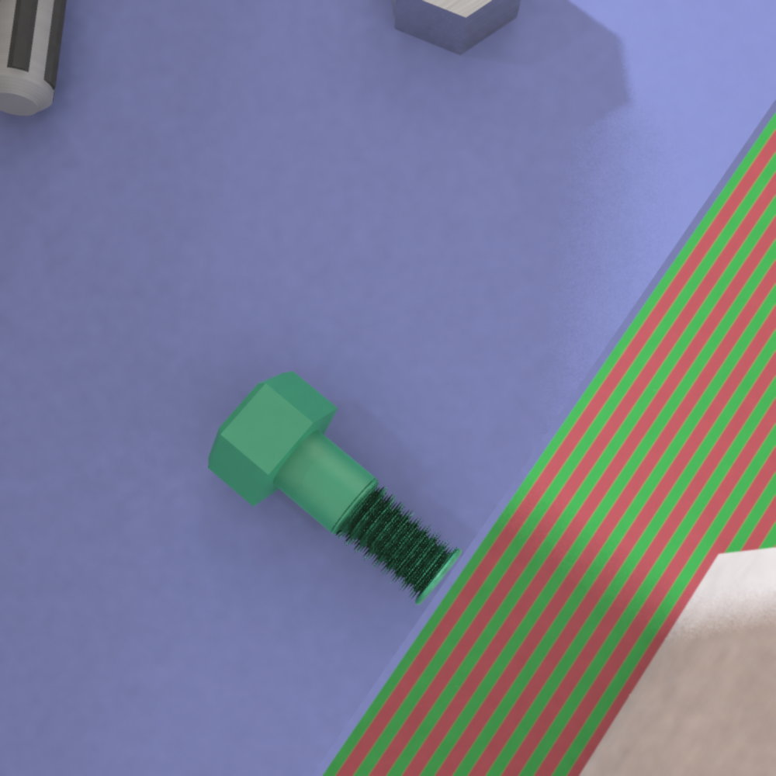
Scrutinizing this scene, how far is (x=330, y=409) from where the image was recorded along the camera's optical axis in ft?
0.702

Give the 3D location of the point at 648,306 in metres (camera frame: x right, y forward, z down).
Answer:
(0.246, 0.909, -0.077)

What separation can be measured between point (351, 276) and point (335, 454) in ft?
0.164

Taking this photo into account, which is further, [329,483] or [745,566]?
[745,566]

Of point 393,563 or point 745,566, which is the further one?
point 745,566

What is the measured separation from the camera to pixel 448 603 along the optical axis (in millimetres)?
850

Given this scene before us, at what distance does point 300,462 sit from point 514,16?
13.1 cm

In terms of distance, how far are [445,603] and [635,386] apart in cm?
26.6

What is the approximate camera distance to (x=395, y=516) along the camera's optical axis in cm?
20.6

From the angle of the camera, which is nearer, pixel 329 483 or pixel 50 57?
pixel 329 483

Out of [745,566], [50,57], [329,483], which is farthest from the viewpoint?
[745,566]

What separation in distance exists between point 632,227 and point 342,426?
0.087 meters

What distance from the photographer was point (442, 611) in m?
0.849

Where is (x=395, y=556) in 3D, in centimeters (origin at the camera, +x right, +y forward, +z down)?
(0.2, 20.6, 3.6)

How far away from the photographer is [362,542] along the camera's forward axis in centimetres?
20.6

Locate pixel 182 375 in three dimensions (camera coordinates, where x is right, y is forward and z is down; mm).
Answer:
(-49, 231, -3)

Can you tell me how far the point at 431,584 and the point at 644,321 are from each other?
2.457 feet

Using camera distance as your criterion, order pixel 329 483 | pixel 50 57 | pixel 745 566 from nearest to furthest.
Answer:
pixel 329 483 < pixel 50 57 < pixel 745 566

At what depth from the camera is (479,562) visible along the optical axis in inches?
33.78

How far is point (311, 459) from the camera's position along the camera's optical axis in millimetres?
207

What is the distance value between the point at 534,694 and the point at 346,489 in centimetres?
68.9

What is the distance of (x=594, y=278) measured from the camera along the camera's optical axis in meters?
0.237

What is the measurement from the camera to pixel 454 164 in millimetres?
243
